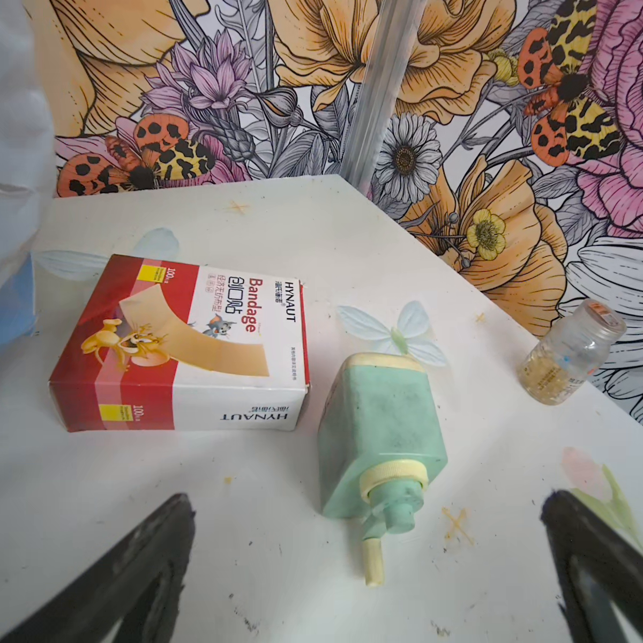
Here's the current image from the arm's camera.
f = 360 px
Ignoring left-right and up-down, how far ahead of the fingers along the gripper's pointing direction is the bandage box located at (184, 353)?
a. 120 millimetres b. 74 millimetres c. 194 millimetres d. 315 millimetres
a. 120 millimetres
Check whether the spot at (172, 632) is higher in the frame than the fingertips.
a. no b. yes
a. no
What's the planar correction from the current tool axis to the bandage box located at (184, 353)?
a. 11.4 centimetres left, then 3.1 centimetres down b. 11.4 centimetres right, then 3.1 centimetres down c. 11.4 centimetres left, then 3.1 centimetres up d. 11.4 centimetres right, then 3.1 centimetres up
a. 11.4 centimetres left, then 3.1 centimetres down
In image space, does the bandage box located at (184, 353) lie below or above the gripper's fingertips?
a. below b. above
b. above
